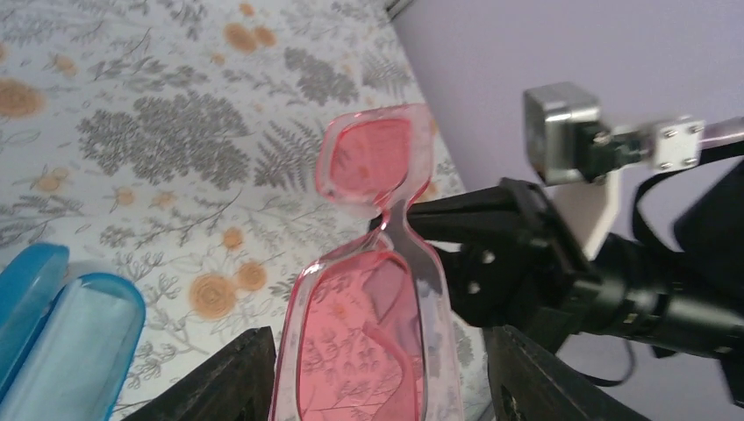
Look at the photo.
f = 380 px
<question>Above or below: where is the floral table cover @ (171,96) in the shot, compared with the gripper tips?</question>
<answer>above</answer>
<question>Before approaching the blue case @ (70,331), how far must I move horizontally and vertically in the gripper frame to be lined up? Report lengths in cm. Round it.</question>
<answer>20 cm left / 10 cm down</answer>
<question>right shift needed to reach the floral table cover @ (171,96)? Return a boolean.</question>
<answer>false</answer>
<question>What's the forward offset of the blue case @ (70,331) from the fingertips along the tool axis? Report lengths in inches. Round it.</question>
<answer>4 in</answer>
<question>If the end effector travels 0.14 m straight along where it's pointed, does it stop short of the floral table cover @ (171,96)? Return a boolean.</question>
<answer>true</answer>
